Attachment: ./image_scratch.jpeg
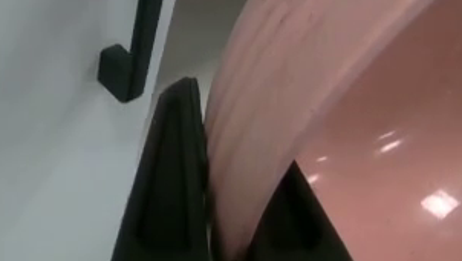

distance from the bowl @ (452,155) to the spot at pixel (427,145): 9 mm
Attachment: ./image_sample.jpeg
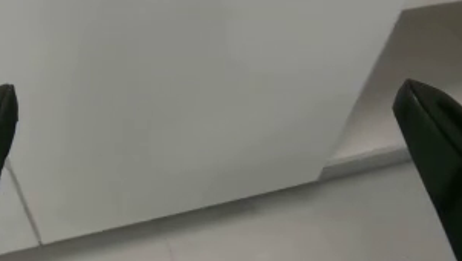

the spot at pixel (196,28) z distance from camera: 349 mm
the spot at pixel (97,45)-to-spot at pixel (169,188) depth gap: 206 mm
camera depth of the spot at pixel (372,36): 442 mm
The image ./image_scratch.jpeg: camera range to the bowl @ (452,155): 156 mm
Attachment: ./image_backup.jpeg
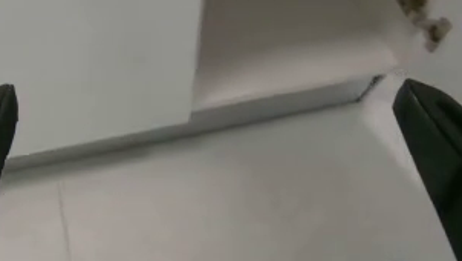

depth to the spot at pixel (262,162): 793 mm
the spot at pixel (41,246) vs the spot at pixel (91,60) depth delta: 128 mm
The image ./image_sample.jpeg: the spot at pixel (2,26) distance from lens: 285 mm
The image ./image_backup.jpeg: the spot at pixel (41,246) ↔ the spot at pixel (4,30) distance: 333 mm
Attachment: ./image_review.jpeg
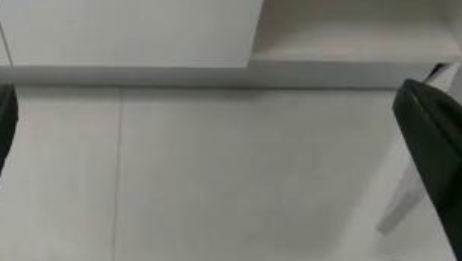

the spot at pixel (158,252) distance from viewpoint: 680 mm
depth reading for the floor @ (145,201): 723 mm
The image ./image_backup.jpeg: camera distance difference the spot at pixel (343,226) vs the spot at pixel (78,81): 188 mm
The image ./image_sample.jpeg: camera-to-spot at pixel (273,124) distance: 502 mm
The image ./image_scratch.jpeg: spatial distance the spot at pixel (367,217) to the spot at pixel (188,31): 423 mm
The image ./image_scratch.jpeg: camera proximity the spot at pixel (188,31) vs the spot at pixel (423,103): The spot at pixel (423,103)
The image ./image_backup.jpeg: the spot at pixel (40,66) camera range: 519 mm
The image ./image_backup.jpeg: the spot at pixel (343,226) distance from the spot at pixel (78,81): 435 mm
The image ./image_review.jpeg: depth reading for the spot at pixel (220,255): 694 mm
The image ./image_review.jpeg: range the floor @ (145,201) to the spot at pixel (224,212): 116 mm
